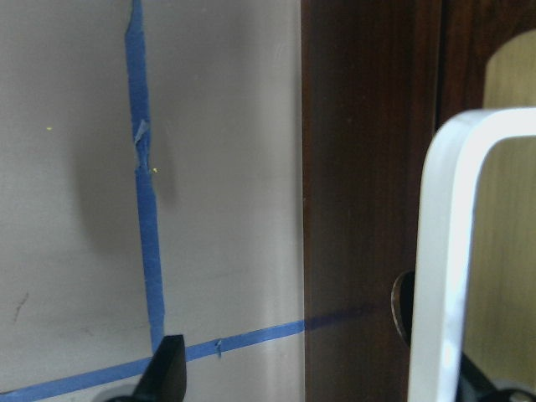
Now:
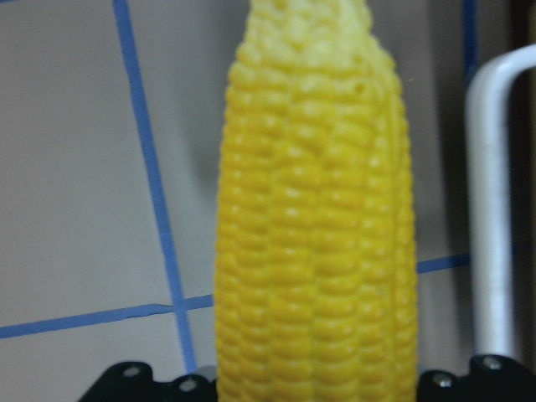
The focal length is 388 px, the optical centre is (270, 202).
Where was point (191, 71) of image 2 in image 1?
out of view
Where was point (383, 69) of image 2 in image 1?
out of view
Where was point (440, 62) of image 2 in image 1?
[104, 108]
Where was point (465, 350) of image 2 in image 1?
out of view
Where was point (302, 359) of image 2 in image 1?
moved
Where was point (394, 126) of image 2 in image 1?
moved
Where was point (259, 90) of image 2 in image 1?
out of view
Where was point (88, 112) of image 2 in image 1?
out of view
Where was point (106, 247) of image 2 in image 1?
out of view
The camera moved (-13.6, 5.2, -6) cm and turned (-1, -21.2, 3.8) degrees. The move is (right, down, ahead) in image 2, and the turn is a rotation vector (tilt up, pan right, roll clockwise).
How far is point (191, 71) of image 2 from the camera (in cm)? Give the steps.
Same point in image 1: out of view, so can't triangulate
Estimated depth ≈ 27.8 cm
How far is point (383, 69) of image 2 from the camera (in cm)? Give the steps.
Same point in image 1: out of view, so can't triangulate
Estimated depth ≈ 9.6 cm
